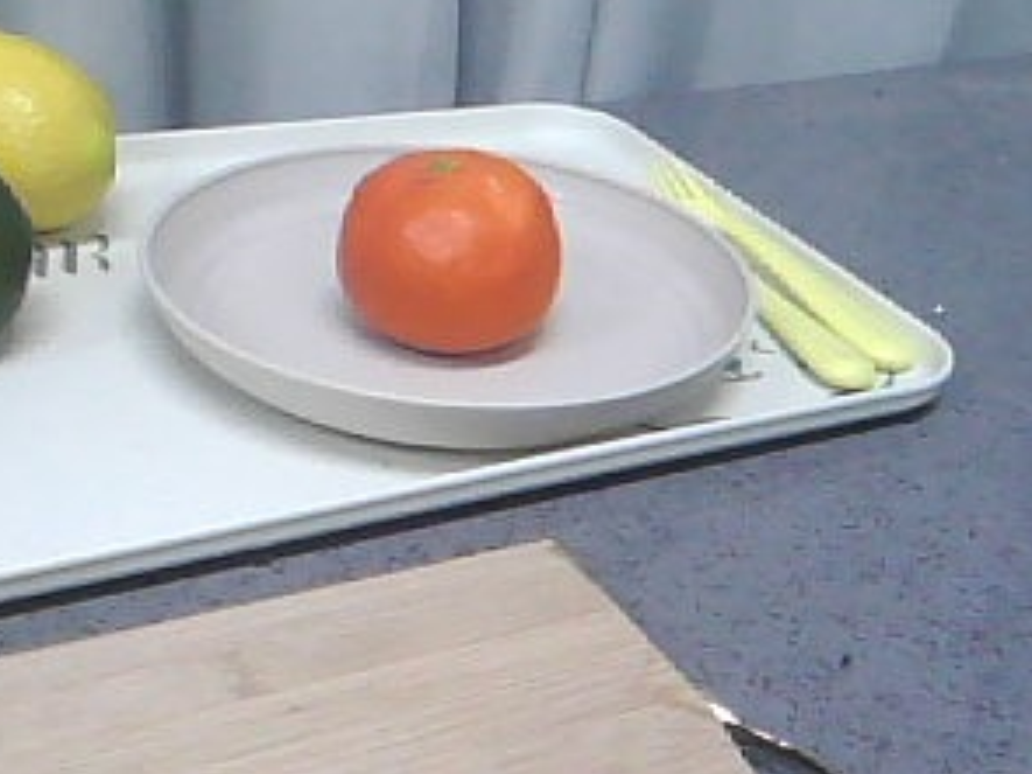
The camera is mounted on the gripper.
(1) Tell me the width of the orange at (446,250) in the real world.
Solution: 2.7 inches.
(2) How far apart are the plate at (648,320) and the tray at (68,460) in real space, point to point?
Solution: 8.4 inches.
(3) Checking: how far is the orange at (446,250) from my camera right now?
Solution: 20.5 inches.
(4) Which lies at a shorter distance from the camera: the tray at (68,460) or the plate at (648,320)?
Solution: The tray.
